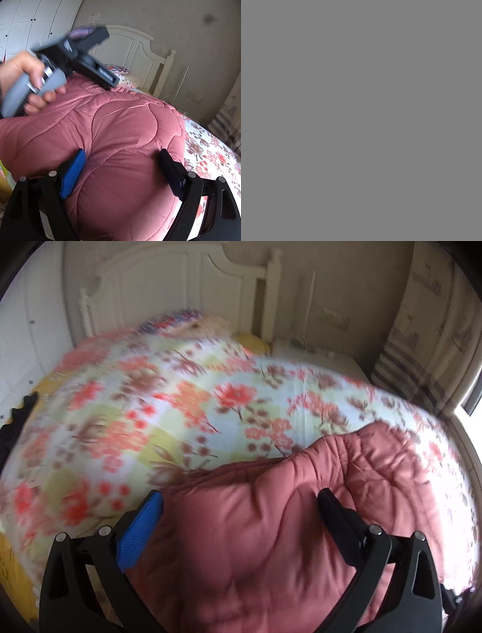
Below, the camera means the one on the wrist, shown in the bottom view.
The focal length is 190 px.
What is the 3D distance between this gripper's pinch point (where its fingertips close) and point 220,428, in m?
0.171

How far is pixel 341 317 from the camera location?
0.830 meters

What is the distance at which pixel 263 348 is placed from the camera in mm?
920

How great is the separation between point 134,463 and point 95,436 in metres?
0.080

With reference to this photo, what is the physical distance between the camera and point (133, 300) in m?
0.868

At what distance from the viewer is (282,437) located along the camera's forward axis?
0.285 meters

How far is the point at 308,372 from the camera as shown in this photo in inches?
16.82

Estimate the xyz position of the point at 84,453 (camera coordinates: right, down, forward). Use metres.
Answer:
(-0.215, 0.016, 0.193)

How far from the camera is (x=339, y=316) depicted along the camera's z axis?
832 mm

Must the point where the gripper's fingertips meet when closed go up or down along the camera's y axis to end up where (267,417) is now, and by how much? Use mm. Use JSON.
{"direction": "up", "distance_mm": 75}

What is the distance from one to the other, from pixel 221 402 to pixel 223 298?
954 millimetres

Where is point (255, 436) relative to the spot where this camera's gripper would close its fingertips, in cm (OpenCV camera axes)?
(2.4, -4.2, 15.3)

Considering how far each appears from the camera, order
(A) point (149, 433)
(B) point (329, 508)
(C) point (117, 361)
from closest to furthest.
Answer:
(B) point (329, 508), (A) point (149, 433), (C) point (117, 361)

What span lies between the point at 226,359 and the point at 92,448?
346mm

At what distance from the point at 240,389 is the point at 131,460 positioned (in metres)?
0.241

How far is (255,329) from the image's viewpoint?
3.290 ft

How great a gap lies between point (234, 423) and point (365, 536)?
0.258 m

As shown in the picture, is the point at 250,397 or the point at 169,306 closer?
the point at 250,397

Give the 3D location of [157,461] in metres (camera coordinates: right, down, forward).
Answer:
(-0.110, 0.028, 0.229)

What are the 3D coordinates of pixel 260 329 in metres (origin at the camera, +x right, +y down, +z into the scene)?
(0.128, -0.687, 0.995)

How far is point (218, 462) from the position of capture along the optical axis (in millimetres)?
252

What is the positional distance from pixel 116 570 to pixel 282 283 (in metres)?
1.234

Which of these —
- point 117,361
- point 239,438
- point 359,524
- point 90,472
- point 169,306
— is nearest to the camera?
point 359,524

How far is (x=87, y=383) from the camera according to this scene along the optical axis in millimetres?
276

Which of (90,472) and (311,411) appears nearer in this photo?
(90,472)

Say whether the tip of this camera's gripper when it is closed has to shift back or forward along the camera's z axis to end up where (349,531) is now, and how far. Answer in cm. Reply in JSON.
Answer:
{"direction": "back", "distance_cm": 6.0}

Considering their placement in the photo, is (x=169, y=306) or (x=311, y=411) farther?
(x=169, y=306)
